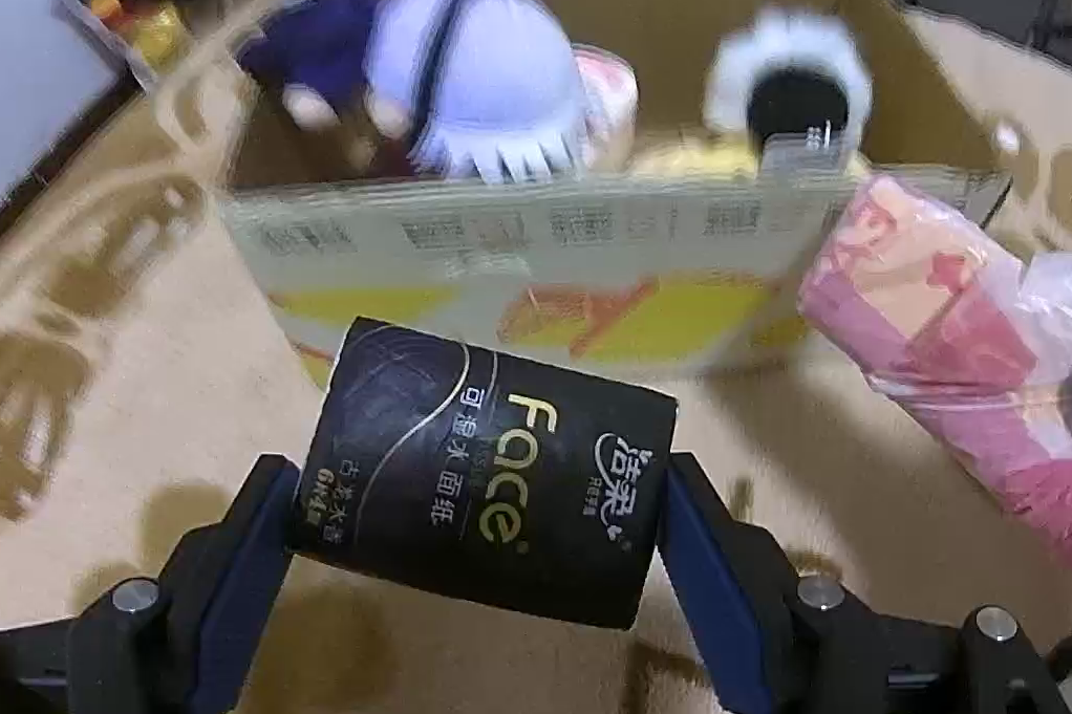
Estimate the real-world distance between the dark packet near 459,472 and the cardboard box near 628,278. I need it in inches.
4.0 inches
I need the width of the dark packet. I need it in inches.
1.7 inches
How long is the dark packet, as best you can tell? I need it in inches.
2.4 inches
